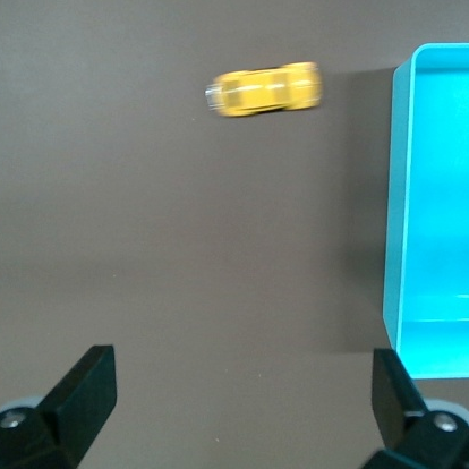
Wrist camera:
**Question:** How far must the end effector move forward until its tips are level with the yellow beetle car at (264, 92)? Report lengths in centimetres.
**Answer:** Ignoring sideways offset, the yellow beetle car at (264, 92) is ahead of the fingertips along the gripper's pointing direction by 33.1 centimetres.

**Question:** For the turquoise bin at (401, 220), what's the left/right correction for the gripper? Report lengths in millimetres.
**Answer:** Seen from the wrist camera, the turquoise bin at (401, 220) is offset from the fingertips by 134 millimetres to the right.

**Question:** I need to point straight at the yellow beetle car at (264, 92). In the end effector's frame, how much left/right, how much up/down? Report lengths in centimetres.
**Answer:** To center the yellow beetle car at (264, 92) on the tool axis, the gripper moves 0.1 centimetres to the right and 13.8 centimetres up.

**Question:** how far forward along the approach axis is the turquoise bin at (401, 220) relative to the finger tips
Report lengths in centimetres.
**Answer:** The forward offset of the turquoise bin at (401, 220) from the gripper's fingertips along the tool axis is 26.2 centimetres.

